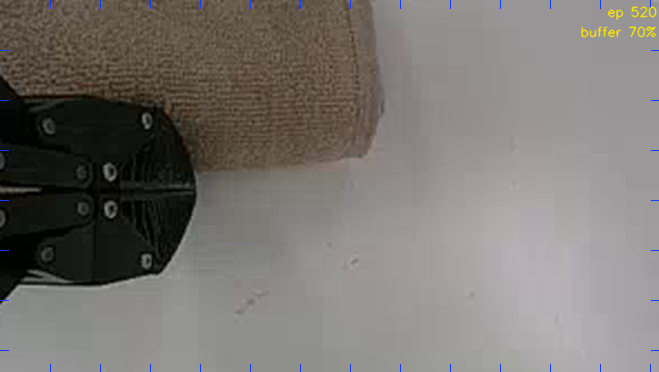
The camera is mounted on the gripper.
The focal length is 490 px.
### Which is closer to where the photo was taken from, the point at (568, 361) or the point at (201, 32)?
point at (201, 32)

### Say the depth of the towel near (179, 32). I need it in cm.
21

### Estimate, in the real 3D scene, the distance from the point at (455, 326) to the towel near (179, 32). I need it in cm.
18

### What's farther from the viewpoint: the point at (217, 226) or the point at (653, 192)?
point at (653, 192)

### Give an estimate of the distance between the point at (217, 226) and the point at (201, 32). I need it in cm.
8

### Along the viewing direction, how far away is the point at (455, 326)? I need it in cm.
23

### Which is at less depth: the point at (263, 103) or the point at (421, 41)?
point at (263, 103)

